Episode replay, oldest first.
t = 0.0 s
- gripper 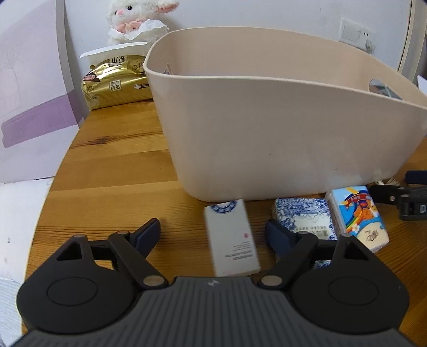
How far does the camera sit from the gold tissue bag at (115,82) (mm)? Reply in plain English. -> Along the camera's viewing axis, the gold tissue bag at (115,82) is 283 millimeters out.
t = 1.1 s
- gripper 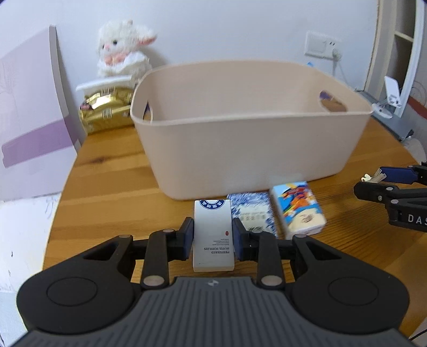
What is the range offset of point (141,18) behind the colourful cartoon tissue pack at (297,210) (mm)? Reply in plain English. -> From the viewpoint, point (141,18) is farther than the colourful cartoon tissue pack at (297,210) by approximately 196 millimeters.
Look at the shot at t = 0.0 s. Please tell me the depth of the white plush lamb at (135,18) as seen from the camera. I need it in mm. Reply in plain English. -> From the lens, the white plush lamb at (135,18) is about 289 millimeters away.
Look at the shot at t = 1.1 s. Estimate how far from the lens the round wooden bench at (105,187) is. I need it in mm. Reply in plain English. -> The round wooden bench at (105,187) appears at a camera distance of 269 millimeters.
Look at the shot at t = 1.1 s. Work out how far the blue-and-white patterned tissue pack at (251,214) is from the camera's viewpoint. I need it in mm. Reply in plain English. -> In camera coordinates, the blue-and-white patterned tissue pack at (251,214) has a depth of 206 millimeters.
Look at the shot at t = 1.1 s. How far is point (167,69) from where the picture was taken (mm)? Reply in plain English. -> In camera coordinates, point (167,69) has a depth of 289 millimeters.
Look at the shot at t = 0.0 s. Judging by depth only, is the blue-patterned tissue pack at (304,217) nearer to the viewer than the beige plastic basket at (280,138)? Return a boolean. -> False
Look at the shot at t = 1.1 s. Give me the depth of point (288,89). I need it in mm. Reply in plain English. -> Point (288,89) appears at a camera distance of 349 millimeters.
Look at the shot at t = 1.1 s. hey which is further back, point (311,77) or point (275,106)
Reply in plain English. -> In terms of distance to the camera, between point (311,77) and point (275,106) the larger belongs to point (275,106).
